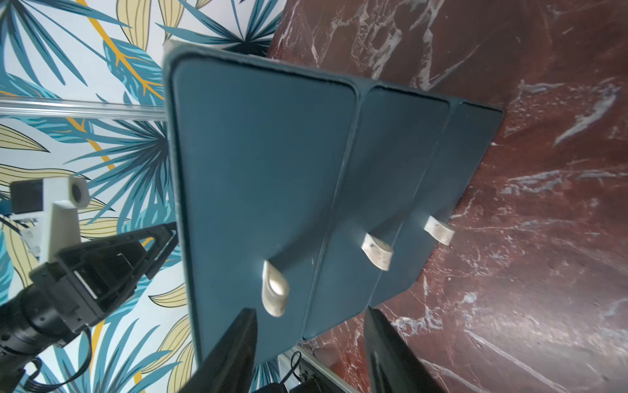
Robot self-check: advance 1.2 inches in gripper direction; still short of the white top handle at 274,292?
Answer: Nope.
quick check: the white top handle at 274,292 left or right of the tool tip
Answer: Left!
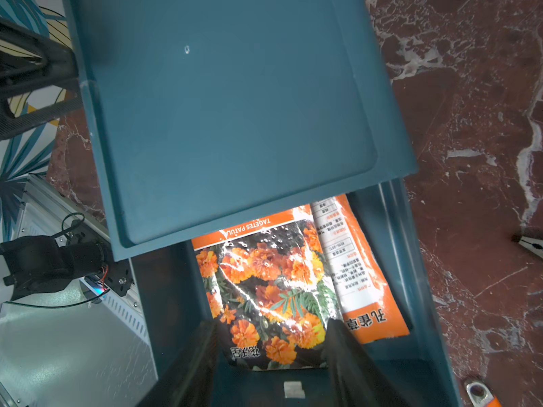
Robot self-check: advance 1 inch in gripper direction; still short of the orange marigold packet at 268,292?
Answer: Yep.
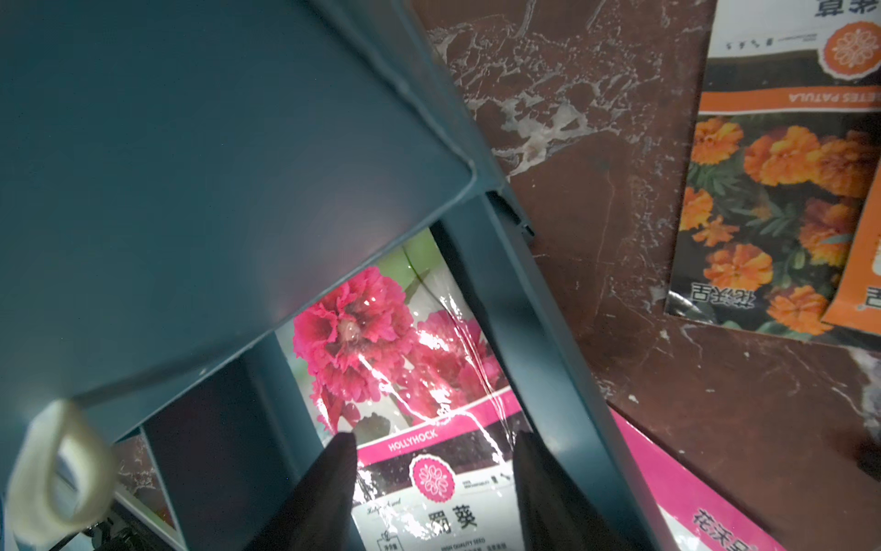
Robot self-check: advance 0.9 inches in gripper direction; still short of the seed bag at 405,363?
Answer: Yep.
